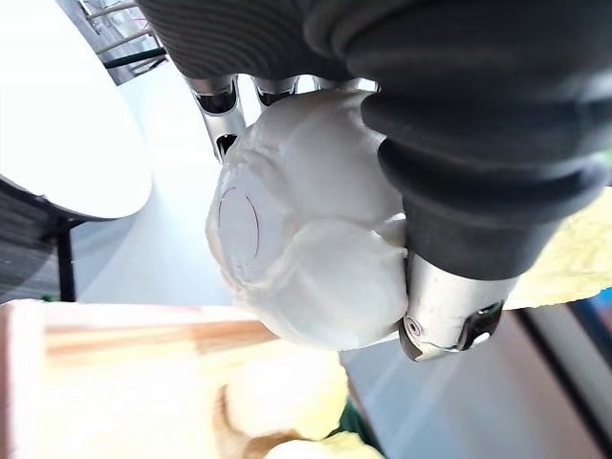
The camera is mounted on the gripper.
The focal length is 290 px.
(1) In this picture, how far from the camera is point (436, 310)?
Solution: about 0.087 m
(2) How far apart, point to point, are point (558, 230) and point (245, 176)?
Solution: about 0.120 m
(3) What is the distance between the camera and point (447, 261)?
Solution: about 0.076 m
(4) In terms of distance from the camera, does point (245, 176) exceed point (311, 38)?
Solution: yes
